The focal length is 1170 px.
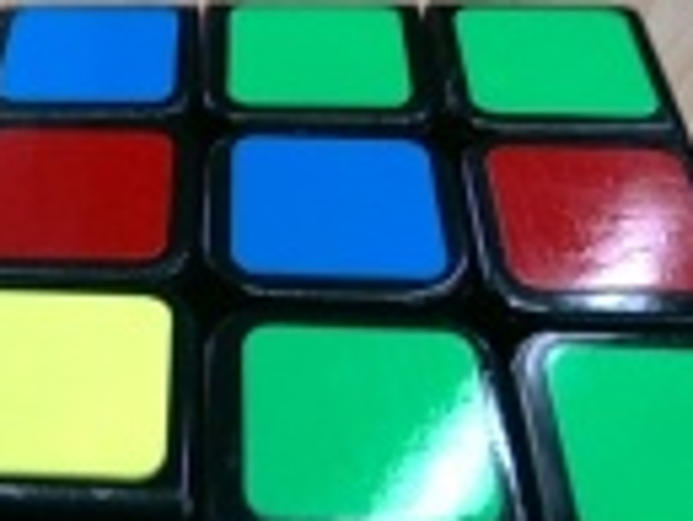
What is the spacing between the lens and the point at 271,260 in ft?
0.25

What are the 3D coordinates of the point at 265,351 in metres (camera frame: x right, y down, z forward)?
(-0.005, 0.006, 0.072)

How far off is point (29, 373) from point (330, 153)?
2.7cm

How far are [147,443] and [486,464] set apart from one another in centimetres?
1.9

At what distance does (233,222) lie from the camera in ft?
0.26

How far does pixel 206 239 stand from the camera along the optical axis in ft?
0.26

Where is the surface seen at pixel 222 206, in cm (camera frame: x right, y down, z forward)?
(-0.9, -0.4, 8.0)

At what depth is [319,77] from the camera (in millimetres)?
88

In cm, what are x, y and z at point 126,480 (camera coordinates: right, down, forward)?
(-1.3, 1.2, 6.5)

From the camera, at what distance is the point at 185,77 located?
3.43 inches

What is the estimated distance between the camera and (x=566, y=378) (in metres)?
0.07

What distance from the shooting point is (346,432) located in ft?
0.23

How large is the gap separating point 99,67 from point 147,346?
1.06 inches

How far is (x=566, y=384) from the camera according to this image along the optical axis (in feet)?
0.24

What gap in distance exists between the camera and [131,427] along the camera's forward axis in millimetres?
67

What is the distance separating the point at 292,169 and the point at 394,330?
0.049 ft
